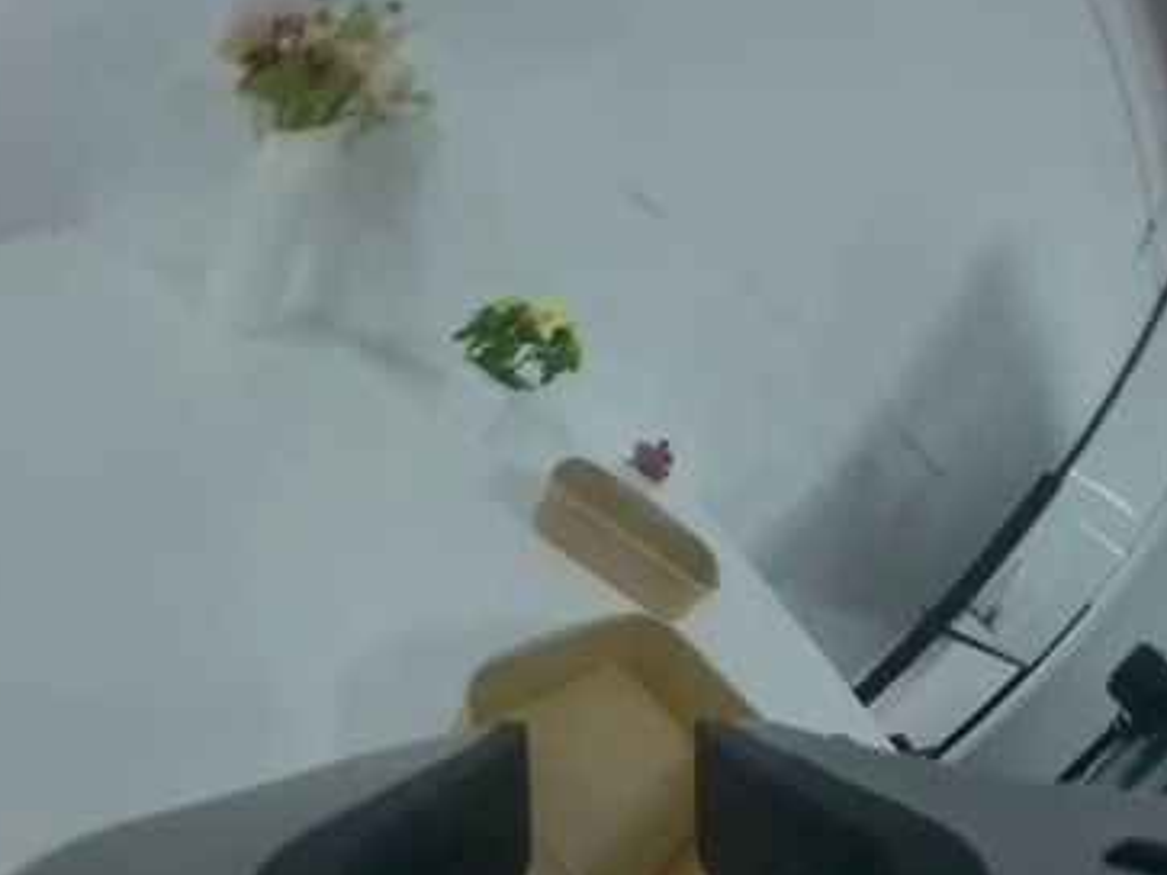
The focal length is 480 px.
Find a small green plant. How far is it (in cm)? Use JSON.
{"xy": [525, 339], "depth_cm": 42.8}
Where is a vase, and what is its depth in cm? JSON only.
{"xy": [268, 239], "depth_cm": 33.3}
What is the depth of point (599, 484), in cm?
45.4
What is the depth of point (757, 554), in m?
0.94
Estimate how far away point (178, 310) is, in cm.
33.6
